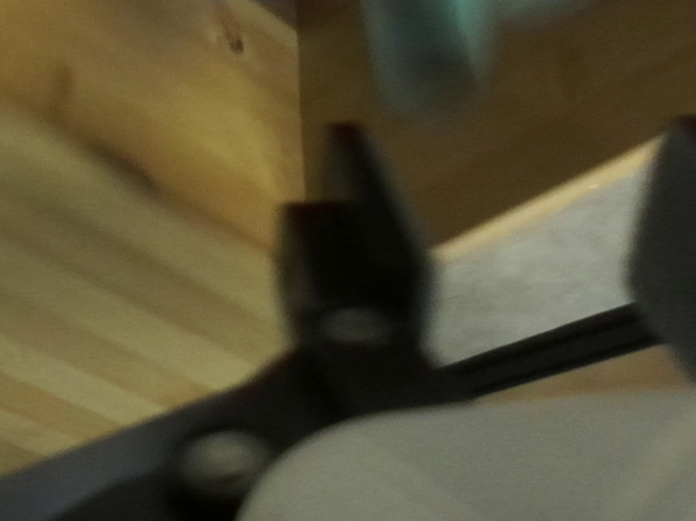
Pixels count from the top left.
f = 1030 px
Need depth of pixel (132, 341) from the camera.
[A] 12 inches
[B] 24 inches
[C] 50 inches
A
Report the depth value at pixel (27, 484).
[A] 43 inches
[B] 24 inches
B
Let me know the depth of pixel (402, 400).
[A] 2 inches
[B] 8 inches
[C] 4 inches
C
